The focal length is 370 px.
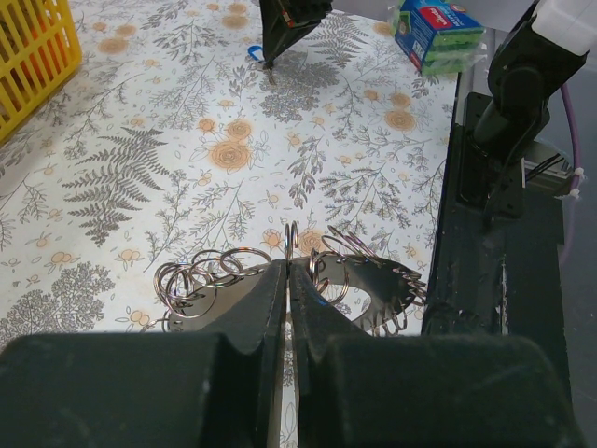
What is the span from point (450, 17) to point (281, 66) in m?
0.236

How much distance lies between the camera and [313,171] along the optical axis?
1.324 feet

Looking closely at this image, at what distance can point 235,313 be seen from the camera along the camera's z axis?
0.091 meters

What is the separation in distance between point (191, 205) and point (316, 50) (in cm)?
32.0

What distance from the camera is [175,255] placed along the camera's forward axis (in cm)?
33.5

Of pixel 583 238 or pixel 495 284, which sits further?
pixel 583 238

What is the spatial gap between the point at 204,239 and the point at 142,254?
0.057m

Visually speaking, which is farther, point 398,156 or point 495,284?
point 398,156

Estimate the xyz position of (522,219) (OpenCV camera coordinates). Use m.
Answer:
(0.249, -0.008, 0.389)

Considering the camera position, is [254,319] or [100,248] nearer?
[254,319]

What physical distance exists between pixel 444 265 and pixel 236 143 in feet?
0.846

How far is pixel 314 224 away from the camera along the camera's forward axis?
365 mm

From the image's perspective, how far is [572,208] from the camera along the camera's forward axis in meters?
0.404

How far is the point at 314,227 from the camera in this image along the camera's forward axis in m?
0.364

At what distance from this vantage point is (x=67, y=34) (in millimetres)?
424

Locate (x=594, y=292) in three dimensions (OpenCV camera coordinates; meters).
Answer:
(0.292, 0.063, 0.348)

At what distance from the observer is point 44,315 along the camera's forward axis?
295mm
